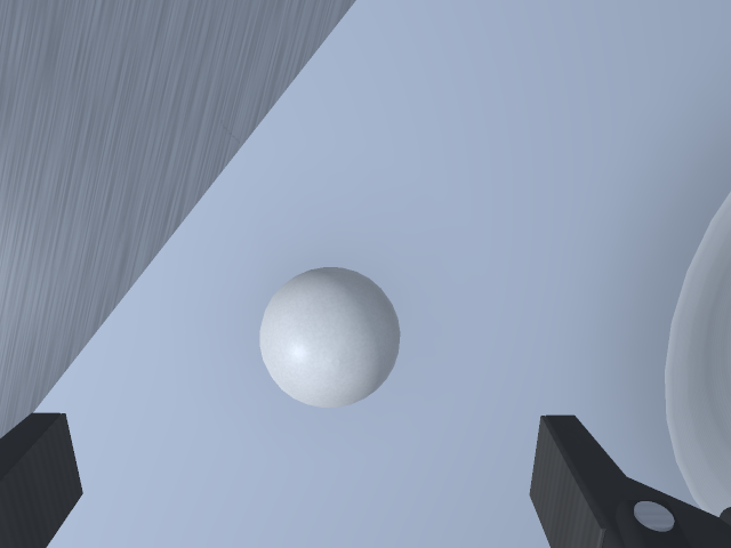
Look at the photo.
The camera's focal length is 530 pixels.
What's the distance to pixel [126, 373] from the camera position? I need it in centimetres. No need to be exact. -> 18 cm.
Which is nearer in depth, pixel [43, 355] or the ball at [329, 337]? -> The ball at [329, 337].
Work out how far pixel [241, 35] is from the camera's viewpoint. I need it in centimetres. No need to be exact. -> 16 cm.
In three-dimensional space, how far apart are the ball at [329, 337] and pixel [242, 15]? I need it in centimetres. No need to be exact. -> 10 cm.
